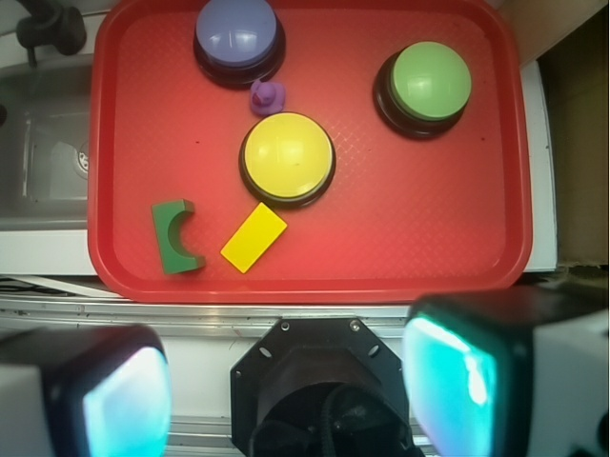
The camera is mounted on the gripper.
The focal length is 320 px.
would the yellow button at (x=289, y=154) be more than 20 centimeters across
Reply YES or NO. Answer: NO
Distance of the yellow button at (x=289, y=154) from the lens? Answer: 25.9 centimeters
